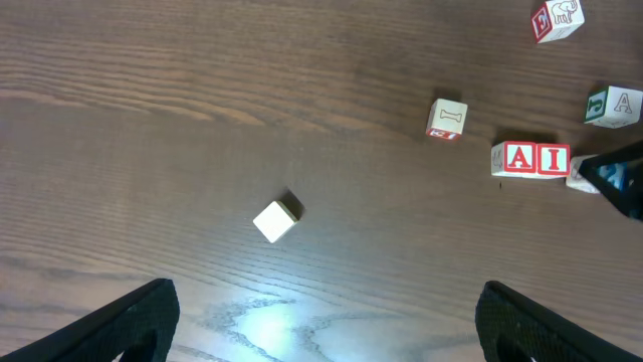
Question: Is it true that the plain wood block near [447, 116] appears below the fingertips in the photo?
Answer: No.

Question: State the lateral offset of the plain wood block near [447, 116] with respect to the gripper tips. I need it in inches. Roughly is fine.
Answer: Best guess: 5 in right.

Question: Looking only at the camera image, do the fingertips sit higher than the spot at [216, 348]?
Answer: Yes.

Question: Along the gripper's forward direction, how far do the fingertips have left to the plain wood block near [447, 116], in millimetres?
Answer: 239 mm ahead.

